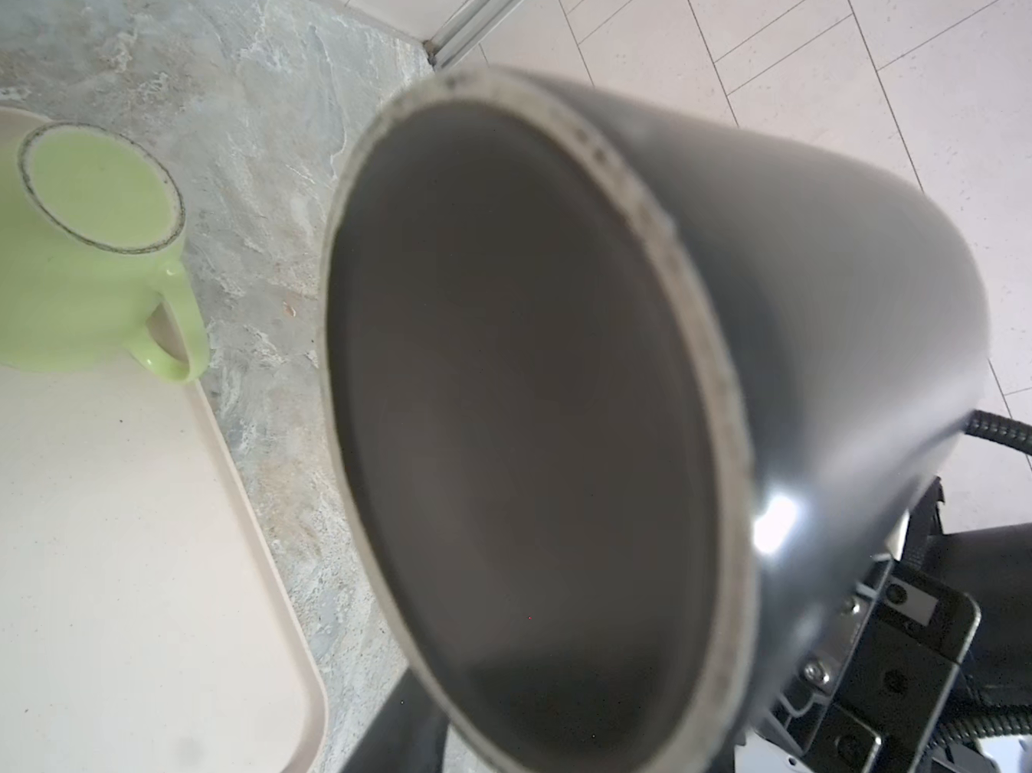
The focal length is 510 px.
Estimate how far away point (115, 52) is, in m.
0.351
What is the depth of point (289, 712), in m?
0.306
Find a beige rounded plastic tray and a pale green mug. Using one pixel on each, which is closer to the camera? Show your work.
Beige rounded plastic tray: pixel (66, 647), depth ≈ 23.9 cm
Pale green mug: pixel (56, 269), depth ≈ 20.9 cm
Depths: 20.9 < 23.9
Answer: pale green mug
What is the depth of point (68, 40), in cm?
32.9
